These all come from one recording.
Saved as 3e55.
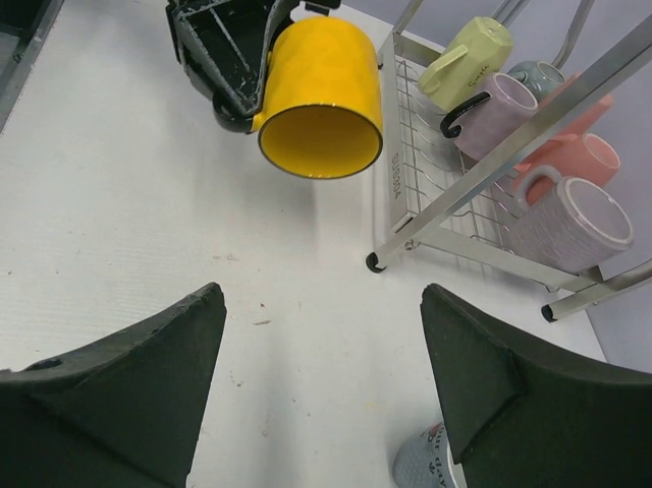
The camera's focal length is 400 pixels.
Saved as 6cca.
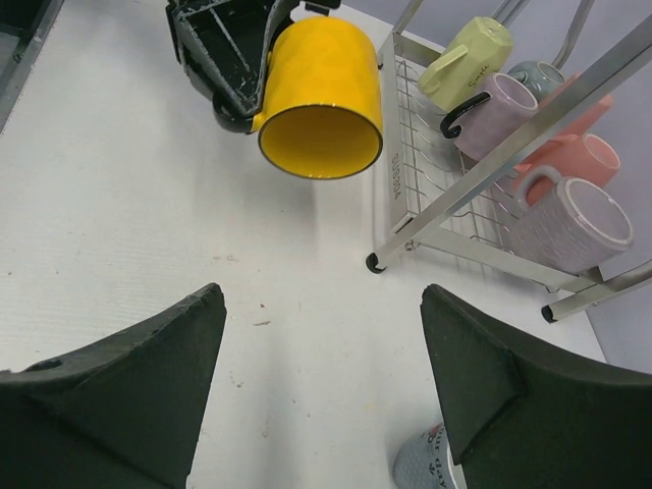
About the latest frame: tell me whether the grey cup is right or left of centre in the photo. right
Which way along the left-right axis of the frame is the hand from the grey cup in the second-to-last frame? left
